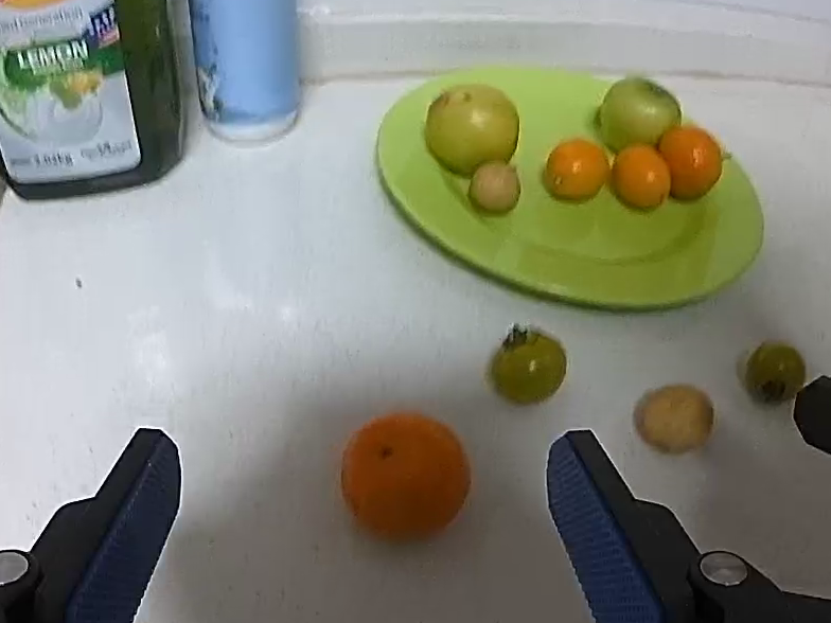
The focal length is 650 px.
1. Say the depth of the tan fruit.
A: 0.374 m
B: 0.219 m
B
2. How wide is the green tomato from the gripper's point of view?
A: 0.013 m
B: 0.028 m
B
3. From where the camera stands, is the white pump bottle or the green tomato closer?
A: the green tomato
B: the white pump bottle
A
